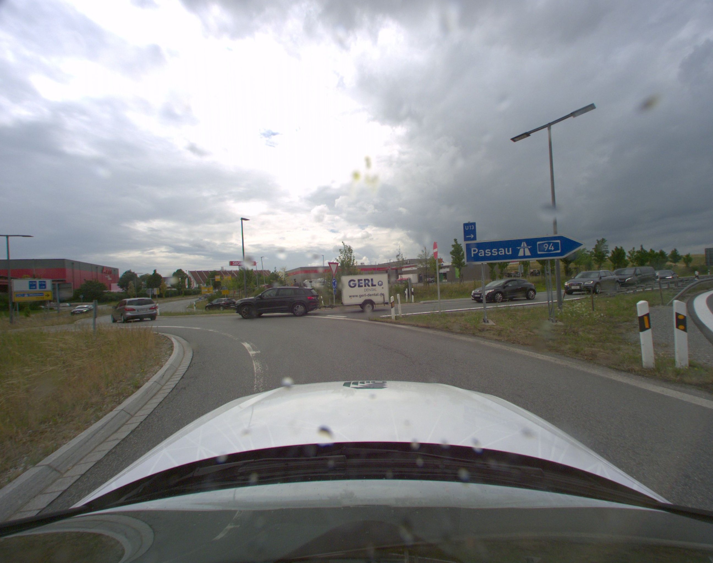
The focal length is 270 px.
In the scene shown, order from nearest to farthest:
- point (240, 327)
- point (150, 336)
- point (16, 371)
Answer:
point (16, 371)
point (150, 336)
point (240, 327)

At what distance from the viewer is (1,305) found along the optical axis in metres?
42.8

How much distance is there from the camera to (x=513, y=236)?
900 cm

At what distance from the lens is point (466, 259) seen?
363 inches

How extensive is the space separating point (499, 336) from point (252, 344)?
652 cm

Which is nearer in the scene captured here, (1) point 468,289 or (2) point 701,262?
(1) point 468,289

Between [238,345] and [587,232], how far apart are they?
34.4ft

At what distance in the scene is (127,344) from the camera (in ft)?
19.2

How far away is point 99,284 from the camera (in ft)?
223

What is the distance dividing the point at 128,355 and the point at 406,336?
6414 mm

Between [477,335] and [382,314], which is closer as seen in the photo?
[477,335]

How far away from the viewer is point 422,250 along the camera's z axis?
35.6m

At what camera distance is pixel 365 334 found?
7914mm

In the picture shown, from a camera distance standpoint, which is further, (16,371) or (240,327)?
(240,327)

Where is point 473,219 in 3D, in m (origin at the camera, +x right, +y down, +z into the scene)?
(3.95, -2.09, 9.40)

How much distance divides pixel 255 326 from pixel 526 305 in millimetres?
12900

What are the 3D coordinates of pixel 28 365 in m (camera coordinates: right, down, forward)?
(-6.13, 1.55, 4.90)

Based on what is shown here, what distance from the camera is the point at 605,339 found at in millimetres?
6109

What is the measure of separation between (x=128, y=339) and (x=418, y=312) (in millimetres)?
10643

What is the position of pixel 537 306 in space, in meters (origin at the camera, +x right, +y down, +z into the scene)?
(8.12, 1.21, 12.33)

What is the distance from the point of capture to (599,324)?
25.1ft

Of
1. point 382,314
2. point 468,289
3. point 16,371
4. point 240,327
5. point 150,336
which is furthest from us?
point 468,289

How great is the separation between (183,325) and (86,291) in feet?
260
